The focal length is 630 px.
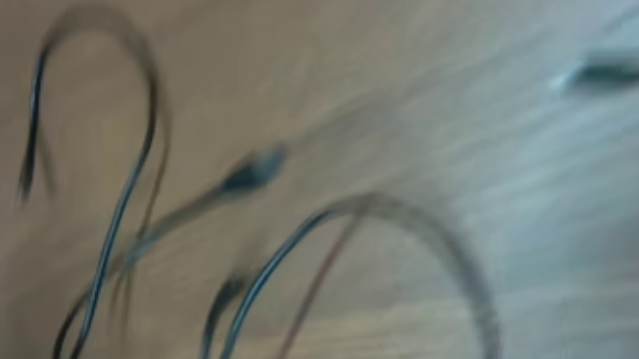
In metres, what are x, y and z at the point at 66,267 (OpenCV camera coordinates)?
(-0.190, 0.067, 0.487)

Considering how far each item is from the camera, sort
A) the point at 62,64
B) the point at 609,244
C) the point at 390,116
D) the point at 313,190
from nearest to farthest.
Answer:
the point at 609,244 → the point at 390,116 → the point at 313,190 → the point at 62,64

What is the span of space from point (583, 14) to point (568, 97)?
4.0cm

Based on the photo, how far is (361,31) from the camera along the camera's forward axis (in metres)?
0.359

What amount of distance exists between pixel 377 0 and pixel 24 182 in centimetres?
31.9

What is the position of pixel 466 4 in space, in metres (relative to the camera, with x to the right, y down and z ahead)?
(0.077, -0.091, 0.328)

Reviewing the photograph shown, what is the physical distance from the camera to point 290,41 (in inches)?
15.02

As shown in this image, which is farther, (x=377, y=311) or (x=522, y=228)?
(x=377, y=311)

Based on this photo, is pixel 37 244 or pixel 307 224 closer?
pixel 307 224

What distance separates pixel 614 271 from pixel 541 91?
9.7cm

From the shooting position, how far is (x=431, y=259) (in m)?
0.343

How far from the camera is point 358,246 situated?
36.5 centimetres

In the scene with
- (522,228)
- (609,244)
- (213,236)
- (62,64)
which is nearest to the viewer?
(609,244)

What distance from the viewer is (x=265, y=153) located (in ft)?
1.293

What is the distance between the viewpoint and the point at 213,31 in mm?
409

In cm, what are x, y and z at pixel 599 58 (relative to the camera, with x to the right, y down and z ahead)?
(13.6, -5.8, 29.6)

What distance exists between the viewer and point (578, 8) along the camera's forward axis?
0.987ft

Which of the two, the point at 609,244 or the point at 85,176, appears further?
the point at 85,176

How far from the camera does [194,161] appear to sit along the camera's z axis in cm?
42.2

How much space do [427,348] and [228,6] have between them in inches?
9.48

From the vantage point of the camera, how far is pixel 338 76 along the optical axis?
36.7 centimetres

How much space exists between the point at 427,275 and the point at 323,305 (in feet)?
0.233

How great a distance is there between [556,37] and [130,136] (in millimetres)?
289
